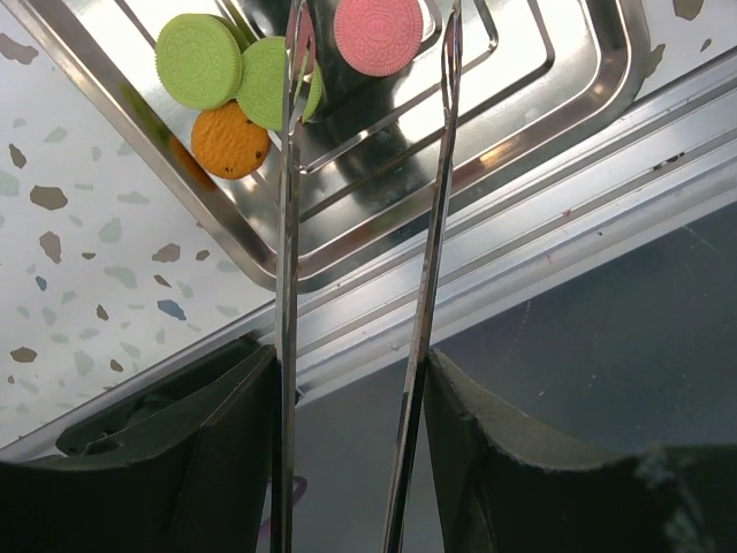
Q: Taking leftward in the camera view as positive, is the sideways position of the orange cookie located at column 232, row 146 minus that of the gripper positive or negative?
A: Positive
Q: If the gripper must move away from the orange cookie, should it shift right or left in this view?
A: Right
